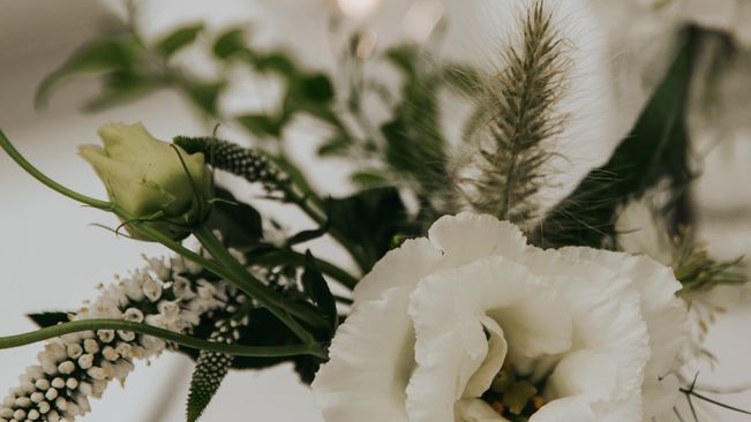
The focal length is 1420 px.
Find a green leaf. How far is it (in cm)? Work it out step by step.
Position in the image: (631, 163)
Edge pixels: (557, 246), (698, 36)
Span in pixels = sqrt((698 - 557)^2 + (246 - 36)^2) = 253 px
True span: about 5.5 cm
Distance from the camera = focal length * true span / span in pixels = 1420 * 5.5 / 253 = 30.9 cm
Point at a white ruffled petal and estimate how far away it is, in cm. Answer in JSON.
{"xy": [468, 349], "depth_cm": 25.1}
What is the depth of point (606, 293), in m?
0.254
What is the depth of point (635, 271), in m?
0.261
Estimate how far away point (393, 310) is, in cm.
25.3
